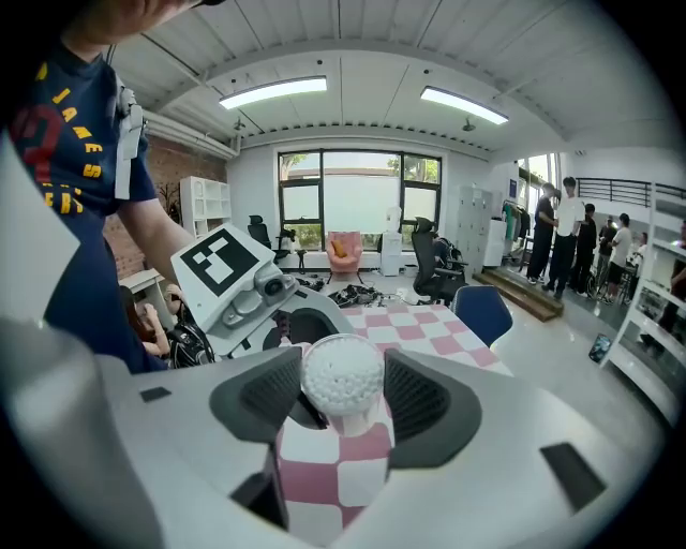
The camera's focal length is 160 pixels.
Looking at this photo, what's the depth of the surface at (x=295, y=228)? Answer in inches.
Around 137.9 inches.
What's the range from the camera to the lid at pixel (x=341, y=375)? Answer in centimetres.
9.2 centimetres or so.
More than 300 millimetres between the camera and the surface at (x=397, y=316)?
Yep
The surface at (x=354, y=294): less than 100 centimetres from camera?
Nope
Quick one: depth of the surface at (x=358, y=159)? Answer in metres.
Maybe 2.981 metres.
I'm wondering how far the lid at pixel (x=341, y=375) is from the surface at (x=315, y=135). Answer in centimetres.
Around 364.5 centimetres, point to point.
